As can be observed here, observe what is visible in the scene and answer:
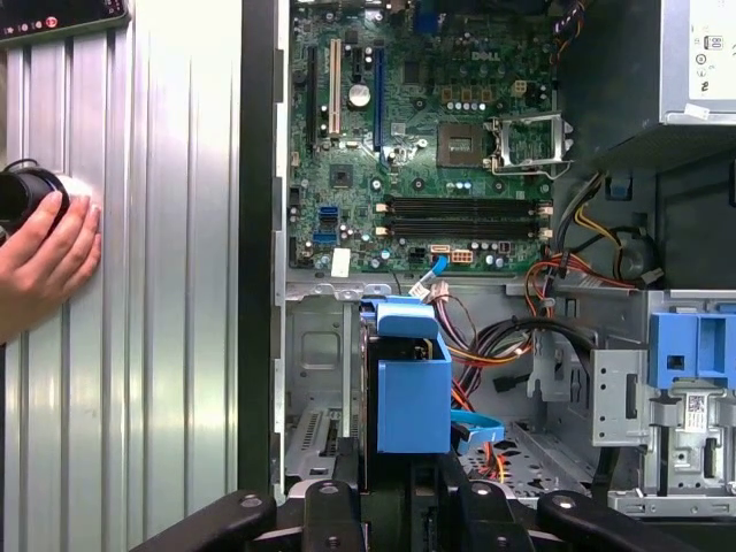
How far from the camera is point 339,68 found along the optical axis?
1.337 ft

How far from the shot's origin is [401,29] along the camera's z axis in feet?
1.372

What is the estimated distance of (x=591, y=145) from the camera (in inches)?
14.45

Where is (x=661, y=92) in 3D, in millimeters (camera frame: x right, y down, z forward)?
(185, -119, 283)

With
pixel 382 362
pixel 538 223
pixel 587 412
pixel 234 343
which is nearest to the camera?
pixel 382 362

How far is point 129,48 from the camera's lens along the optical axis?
434 millimetres

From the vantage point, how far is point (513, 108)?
419mm

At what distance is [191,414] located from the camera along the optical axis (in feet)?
1.443

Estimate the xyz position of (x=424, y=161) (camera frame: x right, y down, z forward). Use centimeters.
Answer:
(5.3, -11.2, 42.0)

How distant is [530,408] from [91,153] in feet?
1.613

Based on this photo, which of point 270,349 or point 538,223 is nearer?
point 270,349

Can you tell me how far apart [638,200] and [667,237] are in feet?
0.146

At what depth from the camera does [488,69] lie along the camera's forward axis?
1.372ft

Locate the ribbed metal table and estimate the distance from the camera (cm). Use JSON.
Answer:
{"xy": [151, 346], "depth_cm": 43.6}

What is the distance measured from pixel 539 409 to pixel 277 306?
0.299 meters

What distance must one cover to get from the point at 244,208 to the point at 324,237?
0.513 ft

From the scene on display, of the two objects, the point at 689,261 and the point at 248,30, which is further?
the point at 689,261

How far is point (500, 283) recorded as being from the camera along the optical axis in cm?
43.2
